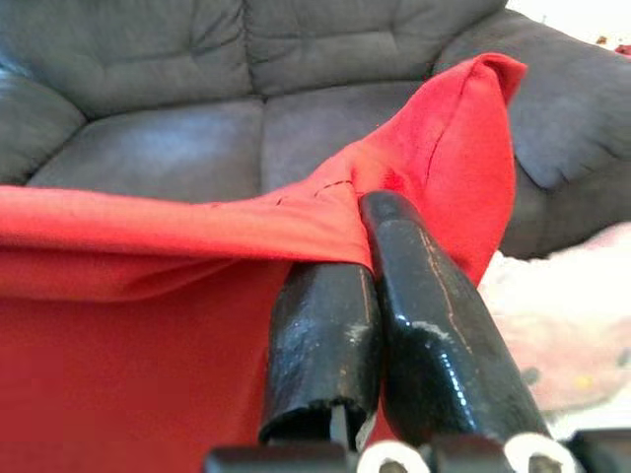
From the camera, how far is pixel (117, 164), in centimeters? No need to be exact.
80 centimeters.
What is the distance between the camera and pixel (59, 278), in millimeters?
69 millimeters.
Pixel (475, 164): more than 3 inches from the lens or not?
Yep.
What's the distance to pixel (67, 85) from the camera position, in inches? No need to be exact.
39 inches.
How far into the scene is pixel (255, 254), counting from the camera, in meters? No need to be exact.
0.06 meters.
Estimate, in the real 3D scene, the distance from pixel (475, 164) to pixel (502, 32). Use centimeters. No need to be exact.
102 centimeters.
